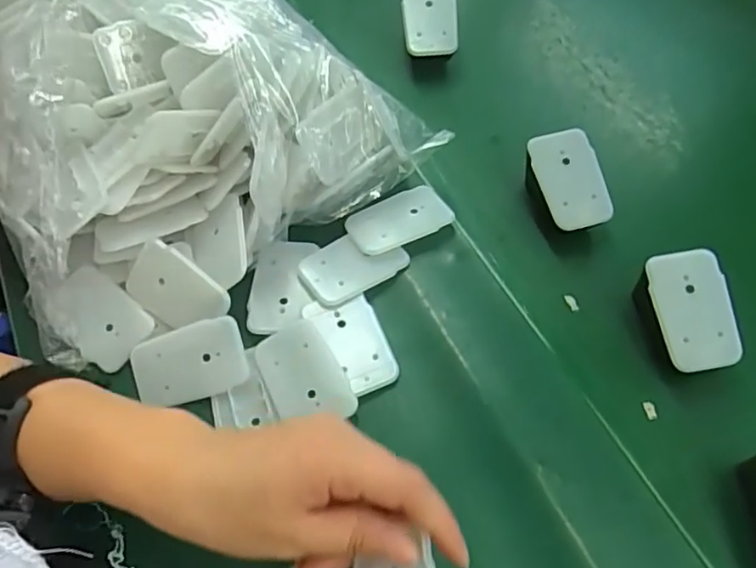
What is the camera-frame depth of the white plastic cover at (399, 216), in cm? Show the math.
Edge pixels: (352, 240), (443, 201)
Real span parallel to the image plane ~ 6.9 cm
Span in the image = sqrt((443 - 352)**2 + (240 - 201)**2) = 99 px
Focal length ~ 590 px
Depth = focal length * real span / span in the image = 590 * 6.9 / 99 = 41.1 cm
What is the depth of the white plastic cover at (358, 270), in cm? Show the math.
Edge pixels: (313, 295), (402, 248)
Real span parallel to the image plane ~ 6.6 cm
Span in the image = sqrt((402 - 313)**2 + (295 - 248)**2) = 101 px
Depth = focal length * real span / span in the image = 590 * 6.6 / 101 = 38.6 cm
